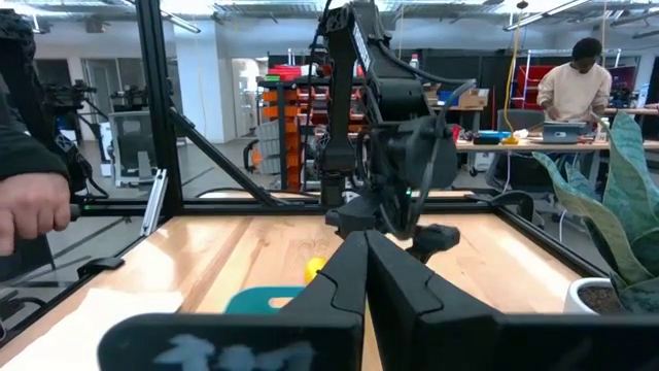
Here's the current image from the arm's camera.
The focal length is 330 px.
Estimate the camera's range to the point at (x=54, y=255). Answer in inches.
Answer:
87.4 inches
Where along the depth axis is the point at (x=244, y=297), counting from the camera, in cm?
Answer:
36.4 centimeters
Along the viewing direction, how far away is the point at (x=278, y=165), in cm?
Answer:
266.4 centimeters
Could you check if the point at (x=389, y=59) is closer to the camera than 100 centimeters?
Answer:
yes
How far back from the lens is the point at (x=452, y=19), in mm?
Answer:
4076 millimeters
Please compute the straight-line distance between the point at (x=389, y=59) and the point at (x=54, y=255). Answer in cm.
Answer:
270.1 centimeters
